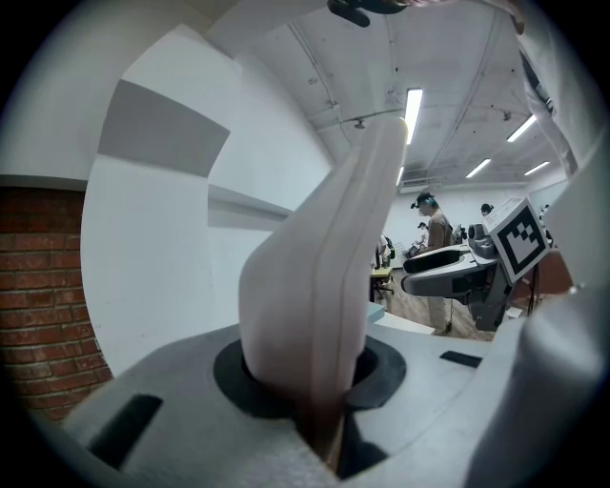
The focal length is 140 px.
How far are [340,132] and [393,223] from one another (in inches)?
127.03

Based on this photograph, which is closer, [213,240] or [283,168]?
[213,240]

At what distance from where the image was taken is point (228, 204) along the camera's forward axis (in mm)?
778

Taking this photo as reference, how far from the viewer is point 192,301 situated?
388 millimetres

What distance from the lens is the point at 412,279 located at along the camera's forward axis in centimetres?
15.1

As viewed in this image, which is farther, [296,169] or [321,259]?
[296,169]

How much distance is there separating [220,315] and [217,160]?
770 mm

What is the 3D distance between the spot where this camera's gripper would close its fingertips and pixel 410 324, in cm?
75.7

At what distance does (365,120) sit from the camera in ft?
5.737

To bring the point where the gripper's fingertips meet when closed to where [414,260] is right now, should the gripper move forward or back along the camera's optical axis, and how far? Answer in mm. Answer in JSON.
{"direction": "forward", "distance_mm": 99}

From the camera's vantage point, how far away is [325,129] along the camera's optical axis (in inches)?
80.32

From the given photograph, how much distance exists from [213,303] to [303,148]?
1.715m

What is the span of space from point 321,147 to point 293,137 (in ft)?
3.908

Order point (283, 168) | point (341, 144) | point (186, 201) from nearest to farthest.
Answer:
point (186, 201), point (283, 168), point (341, 144)

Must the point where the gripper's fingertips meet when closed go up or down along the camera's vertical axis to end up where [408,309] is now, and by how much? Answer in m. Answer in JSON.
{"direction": "down", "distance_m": 1.069}

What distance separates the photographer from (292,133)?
1.284 metres

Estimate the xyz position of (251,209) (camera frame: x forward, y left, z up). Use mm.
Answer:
(946, 370, 226)

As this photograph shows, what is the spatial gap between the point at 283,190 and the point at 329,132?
6.515ft

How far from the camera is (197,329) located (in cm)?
38.1

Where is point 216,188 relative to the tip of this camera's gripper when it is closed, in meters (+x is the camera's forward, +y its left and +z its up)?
(0.461, 0.406, 0.297)

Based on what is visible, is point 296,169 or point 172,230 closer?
point 172,230

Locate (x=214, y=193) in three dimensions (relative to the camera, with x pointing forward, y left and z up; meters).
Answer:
(0.626, 0.444, 0.238)

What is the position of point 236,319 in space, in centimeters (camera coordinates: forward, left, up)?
(73.5, 39.6, -45.4)

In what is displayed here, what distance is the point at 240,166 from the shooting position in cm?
67.8

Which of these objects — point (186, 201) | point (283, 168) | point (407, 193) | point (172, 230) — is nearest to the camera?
point (172, 230)

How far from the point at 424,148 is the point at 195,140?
4.435 metres

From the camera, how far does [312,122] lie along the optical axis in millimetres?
1903
